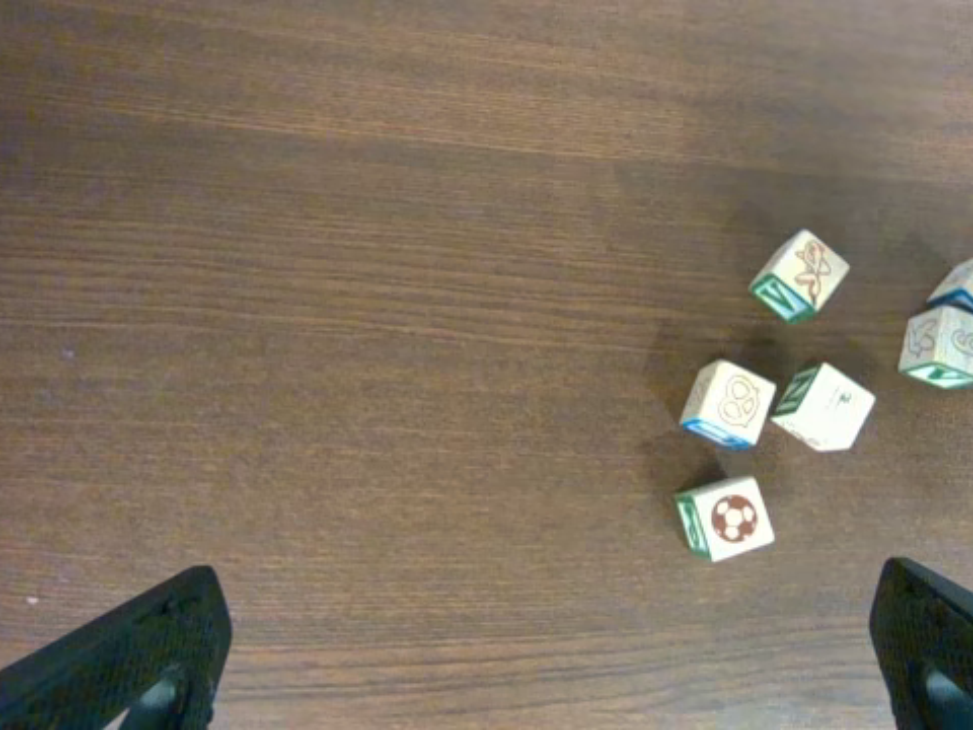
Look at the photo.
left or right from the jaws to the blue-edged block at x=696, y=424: right
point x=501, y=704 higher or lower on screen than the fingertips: lower
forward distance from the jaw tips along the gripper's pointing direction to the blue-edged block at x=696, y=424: 7.8 inches
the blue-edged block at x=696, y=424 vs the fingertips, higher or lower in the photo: higher
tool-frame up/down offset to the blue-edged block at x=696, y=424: 3.5 inches down
